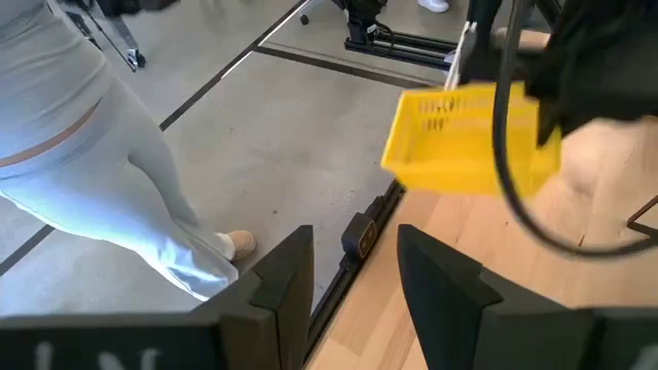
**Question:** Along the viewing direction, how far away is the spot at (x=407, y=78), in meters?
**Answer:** Somewhere near 2.019 meters.

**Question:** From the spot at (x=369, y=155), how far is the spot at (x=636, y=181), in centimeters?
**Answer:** Approximately 125.2 centimeters.

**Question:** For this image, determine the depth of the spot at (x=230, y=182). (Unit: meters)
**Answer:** Depth: 1.732 meters.

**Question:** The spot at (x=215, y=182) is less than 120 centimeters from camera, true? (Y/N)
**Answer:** N.

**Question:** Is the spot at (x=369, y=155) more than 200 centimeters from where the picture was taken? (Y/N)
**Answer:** N.

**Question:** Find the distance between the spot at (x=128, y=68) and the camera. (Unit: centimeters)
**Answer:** It's 271.4 centimeters away.

